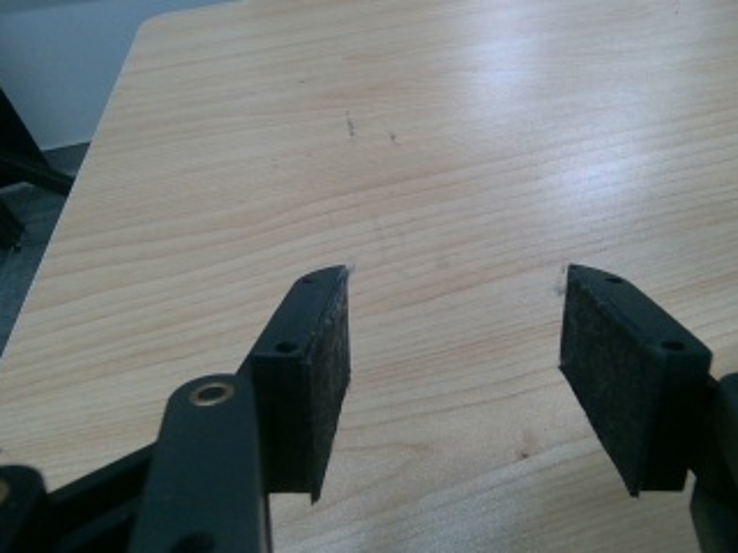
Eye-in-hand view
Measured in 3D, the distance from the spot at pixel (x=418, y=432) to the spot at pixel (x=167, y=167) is 208 mm.
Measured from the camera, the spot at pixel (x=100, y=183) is 276 mm away.
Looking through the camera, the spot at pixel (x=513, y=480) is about 135 mm away.
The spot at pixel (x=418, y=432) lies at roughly 149 mm from the camera.
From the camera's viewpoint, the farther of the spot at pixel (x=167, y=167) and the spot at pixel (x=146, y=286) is the spot at pixel (x=167, y=167).
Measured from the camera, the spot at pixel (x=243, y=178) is 261 mm away.
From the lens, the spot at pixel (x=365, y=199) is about 234 mm away.
